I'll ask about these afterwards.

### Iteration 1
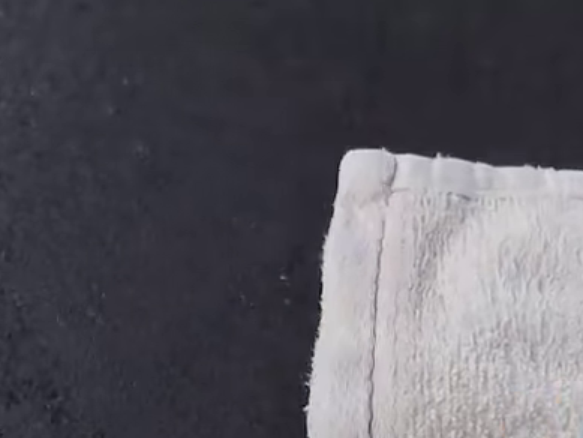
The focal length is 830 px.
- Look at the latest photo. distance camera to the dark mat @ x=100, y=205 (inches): 8

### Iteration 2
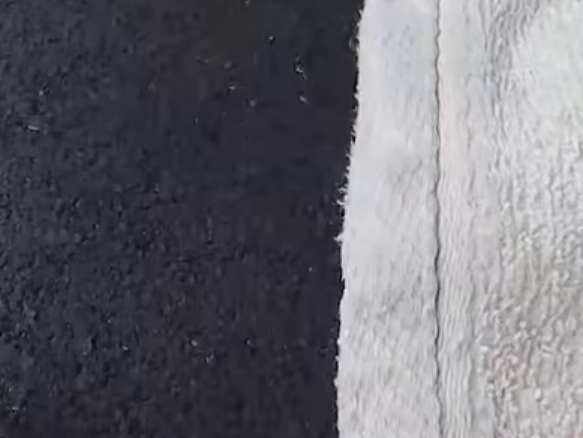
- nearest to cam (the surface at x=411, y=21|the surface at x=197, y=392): surface at x=197, y=392
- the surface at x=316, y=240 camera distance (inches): 5
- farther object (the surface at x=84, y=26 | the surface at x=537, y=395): surface at x=84, y=26
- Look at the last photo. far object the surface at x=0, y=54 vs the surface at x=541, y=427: surface at x=0, y=54
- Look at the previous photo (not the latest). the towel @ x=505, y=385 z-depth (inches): 7
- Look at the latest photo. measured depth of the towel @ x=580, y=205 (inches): 5
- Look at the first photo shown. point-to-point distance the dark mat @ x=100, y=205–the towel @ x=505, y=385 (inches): 4
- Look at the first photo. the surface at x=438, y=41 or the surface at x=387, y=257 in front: surface at x=387, y=257
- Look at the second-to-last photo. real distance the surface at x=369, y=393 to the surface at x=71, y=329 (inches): 3
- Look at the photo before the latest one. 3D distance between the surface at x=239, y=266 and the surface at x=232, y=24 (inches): 3
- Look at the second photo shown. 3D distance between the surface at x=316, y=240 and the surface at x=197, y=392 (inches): 1
